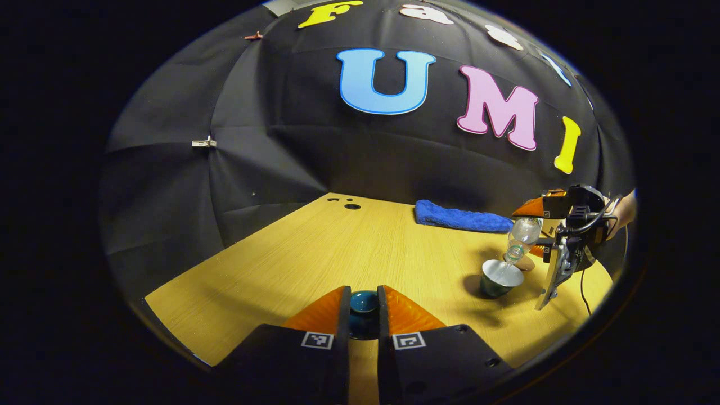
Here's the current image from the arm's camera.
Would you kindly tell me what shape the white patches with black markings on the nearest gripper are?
They look like squares, seen at an angle.
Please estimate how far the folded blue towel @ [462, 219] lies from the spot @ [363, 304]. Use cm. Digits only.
54.3
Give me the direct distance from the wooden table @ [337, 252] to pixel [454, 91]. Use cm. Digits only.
65.5
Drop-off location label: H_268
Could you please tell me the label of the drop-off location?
H_268
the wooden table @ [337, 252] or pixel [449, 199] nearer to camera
wooden table @ [337, 252]
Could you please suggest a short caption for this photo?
Two grippers working at a wooden table
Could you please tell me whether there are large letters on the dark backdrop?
Yes, there are large colourful letters on the dark backdrop.
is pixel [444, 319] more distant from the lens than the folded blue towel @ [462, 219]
no
